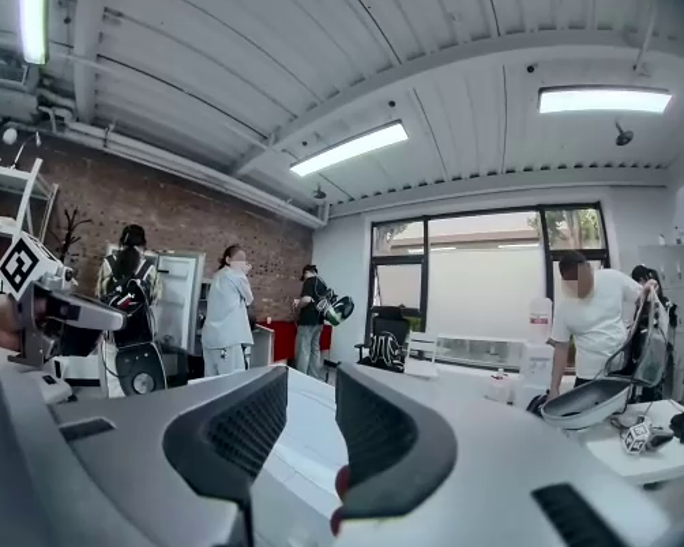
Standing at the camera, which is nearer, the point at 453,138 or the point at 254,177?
the point at 453,138

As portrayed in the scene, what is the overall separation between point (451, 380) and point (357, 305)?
1.816 meters

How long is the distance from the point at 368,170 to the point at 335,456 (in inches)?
114.26

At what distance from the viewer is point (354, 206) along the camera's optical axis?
3.517 meters

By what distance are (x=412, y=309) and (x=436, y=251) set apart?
0.979 m

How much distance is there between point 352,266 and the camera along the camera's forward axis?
3640mm

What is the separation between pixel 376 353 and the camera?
2533mm

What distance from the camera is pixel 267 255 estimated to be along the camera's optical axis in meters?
3.180

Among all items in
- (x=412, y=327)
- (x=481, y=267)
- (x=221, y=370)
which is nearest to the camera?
(x=221, y=370)

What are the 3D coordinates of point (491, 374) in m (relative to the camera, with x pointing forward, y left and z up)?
(2.270, -1.954, -1.303)

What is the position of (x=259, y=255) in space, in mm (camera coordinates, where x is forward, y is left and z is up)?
(3045, 1287, 287)

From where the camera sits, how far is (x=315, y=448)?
0.265m

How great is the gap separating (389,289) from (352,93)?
9.324 ft

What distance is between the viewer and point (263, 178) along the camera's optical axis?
9.326 ft

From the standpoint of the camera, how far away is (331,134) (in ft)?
6.301

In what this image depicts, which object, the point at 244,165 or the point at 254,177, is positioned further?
the point at 254,177

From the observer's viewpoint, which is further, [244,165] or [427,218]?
[427,218]

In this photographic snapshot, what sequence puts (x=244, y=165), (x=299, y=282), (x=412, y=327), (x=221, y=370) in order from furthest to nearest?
(x=299, y=282) → (x=412, y=327) → (x=244, y=165) → (x=221, y=370)

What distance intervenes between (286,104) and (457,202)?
2563 mm

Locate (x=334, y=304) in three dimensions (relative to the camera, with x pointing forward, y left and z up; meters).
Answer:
(2.615, 0.093, -0.393)

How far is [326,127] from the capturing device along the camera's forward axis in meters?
1.814

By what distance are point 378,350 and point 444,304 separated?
124.9 centimetres

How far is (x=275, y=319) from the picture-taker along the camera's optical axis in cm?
330.9
